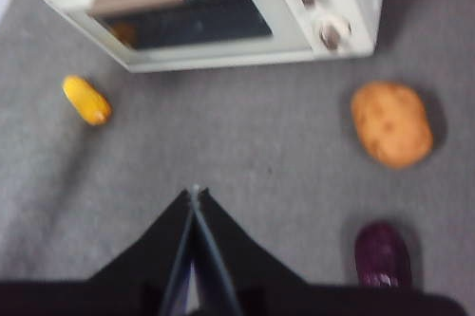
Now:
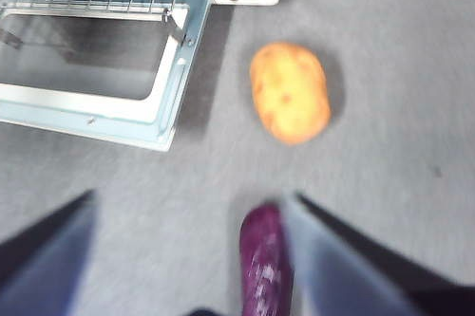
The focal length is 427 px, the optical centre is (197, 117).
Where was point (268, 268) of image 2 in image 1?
[384, 276]
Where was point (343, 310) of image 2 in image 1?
on the gripper
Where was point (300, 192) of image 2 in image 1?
[410, 212]
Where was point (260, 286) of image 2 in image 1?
hidden
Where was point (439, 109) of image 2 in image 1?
out of view
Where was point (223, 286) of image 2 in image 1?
hidden
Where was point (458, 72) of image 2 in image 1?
out of view
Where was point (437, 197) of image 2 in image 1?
out of view
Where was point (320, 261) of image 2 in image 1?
on the gripper
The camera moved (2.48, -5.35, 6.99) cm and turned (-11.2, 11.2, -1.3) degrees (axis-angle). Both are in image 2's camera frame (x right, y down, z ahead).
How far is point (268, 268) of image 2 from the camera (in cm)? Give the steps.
Match in image 1: (384, 276)
Lens distortion: small
Corrected for the turn = (384, 276) rotated by (11.2, -11.2, 1.3) degrees = (282, 182)
Disparity in y = 182 - 268 = -86 px
Pixels from centre = 182 - 117 = 65 px
Depth = (focal length * move down - pixels from centre * move ahead) / disparity = (427 * (-5.35) - 65 * 6.99) / (-86) = (-2284.45 - 454.35) / (-86) = -2738.8 / (-86) = 31.8 cm
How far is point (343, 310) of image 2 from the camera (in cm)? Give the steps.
Match in image 1: it moves with the camera, so can't triangulate
Estimated depth ≈ 9.9 cm
